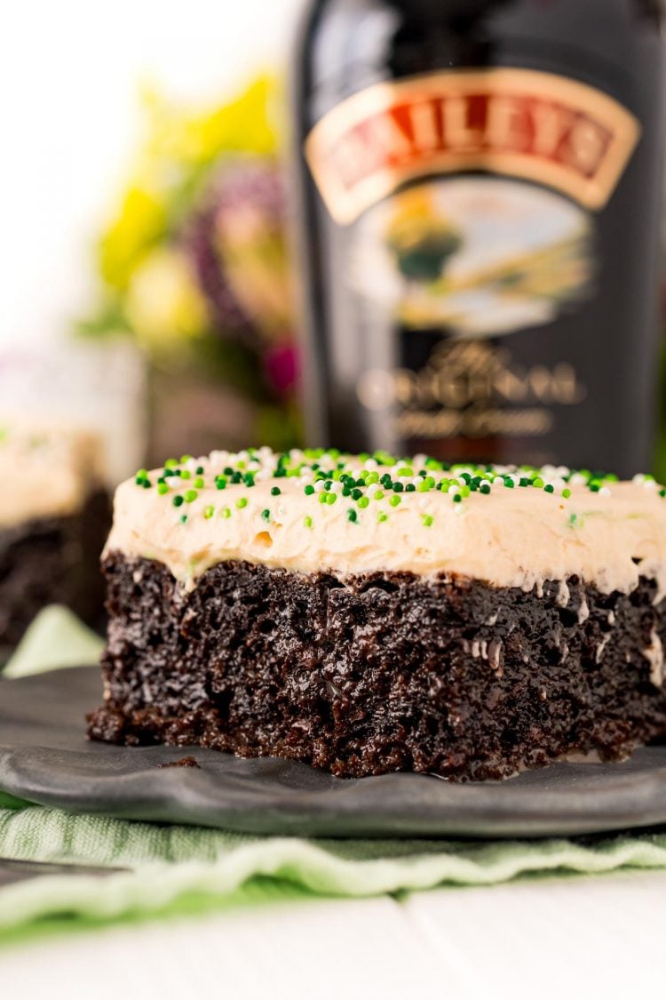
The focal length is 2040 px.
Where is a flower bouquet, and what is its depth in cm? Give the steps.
Location: (208, 275)
Opposite edges: (202, 113), (214, 446)
Apparent span = sqrt((214 - 202)^2 + (446 - 113)^2) = 333 px
Actual span ≈ 10.2 cm
Distance = focal length * actual span / apparent span = 2040 * 10.2 / 333 = 62.5 cm
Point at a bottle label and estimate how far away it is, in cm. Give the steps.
Location: (468, 249)
Opposite edges: (454, 453), (480, 72)
Apparent span = sqrt((480 - 454)^2 + (453 - 72)^2) = 382 px
Actual span ≈ 9.6 cm
Distance = focal length * actual span / apparent span = 2040 * 9.6 / 382 = 51.3 cm
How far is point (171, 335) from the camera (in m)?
0.620
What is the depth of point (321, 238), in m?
0.524
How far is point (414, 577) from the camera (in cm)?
39.9
